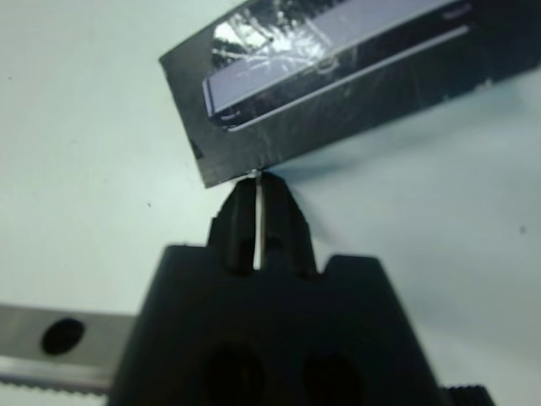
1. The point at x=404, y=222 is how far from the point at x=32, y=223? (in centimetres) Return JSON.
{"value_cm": 24.5}
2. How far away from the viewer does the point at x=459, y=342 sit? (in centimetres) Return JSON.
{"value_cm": 10.8}
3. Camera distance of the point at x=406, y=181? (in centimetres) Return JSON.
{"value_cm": 10.0}
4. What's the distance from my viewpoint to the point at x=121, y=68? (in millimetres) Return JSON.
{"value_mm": 128}
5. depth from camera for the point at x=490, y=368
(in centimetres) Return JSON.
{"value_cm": 10.6}
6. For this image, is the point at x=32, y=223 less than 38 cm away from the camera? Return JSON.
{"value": true}
